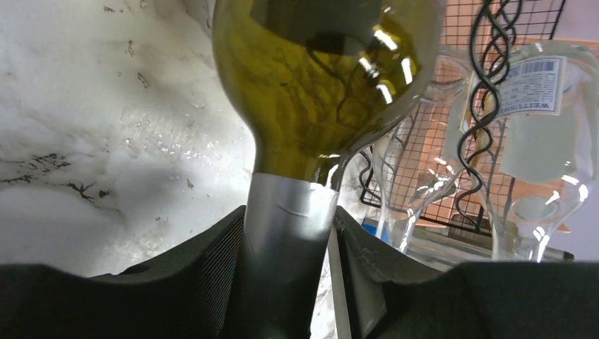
spatial distance the surface at (33, 231) to the surface at (99, 52):
6.6 centimeters
depth at the surface at (99, 52):
10.8 centimeters
estimated depth of the surface at (33, 231):
10.3 centimeters
line length the surface at (147, 69) to the surface at (309, 123):
7.6 centimeters
lens-to-surface at (147, 69) distance:
12.3 centimeters
camera depth of the surface at (350, 128):
9.7 centimeters
the surface at (309, 123) distance to camera:
9.5 centimeters
